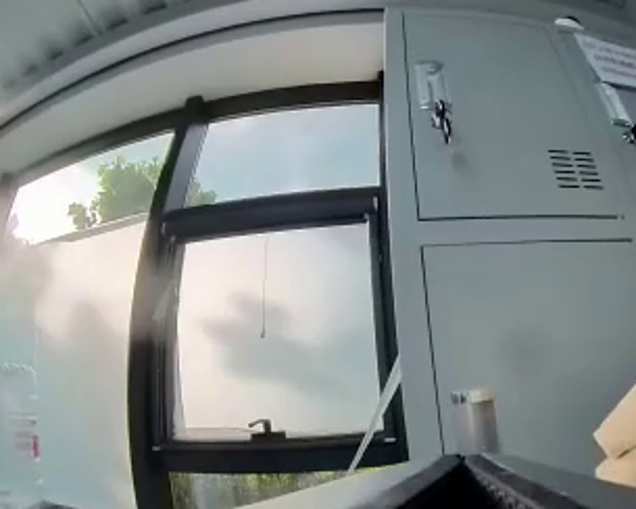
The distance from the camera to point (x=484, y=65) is 40 centimeters.
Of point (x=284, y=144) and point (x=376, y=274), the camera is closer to point (x=376, y=274).
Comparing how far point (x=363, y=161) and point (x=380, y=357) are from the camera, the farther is point (x=363, y=161).
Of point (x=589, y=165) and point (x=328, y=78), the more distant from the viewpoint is point (x=328, y=78).
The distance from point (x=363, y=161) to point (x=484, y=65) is 91 centimeters.
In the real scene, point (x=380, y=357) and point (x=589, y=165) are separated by 79 centimeters, point to point.
